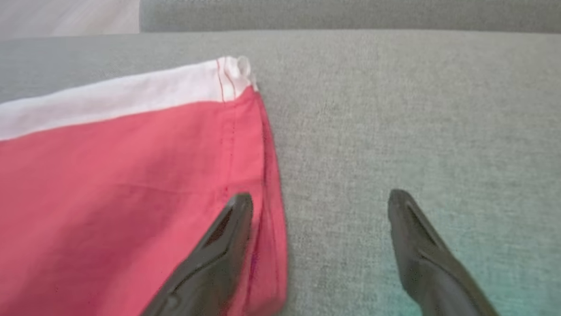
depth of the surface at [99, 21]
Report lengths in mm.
1146 millimetres

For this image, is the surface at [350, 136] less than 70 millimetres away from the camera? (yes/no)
no

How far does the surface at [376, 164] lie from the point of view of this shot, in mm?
132 millimetres

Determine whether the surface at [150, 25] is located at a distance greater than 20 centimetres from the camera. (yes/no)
yes

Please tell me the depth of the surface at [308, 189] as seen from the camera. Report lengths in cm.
12.9 centimetres

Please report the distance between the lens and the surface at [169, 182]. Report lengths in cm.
12.9 centimetres

